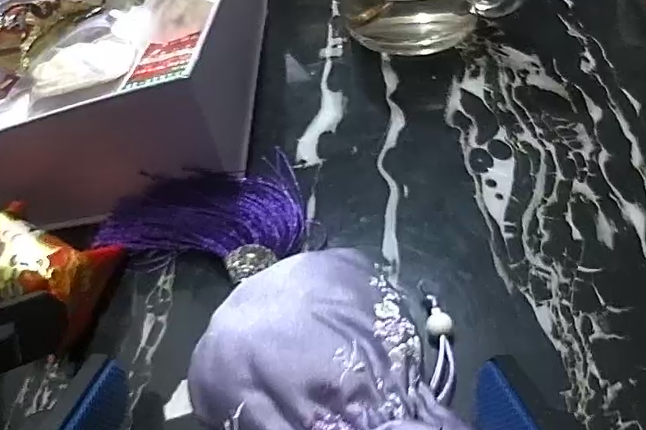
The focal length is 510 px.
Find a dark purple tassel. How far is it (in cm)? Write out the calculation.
Pixel: (219, 215)
Opposite edges: (123, 246), (301, 198)
Span in the image = √((301 - 123)² + (246 - 198)²) = 184 px
True span ≈ 7.2 cm
Depth = focal length × true span / span in the image = 510 × 7.2 / 184 = 20.0 cm
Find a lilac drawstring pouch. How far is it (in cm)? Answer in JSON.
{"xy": [305, 367], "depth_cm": 11.0}
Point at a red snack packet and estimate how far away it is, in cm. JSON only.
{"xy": [14, 259], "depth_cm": 15.7}
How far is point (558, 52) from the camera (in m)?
0.225
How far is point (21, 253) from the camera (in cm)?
15.9
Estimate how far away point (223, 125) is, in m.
0.192
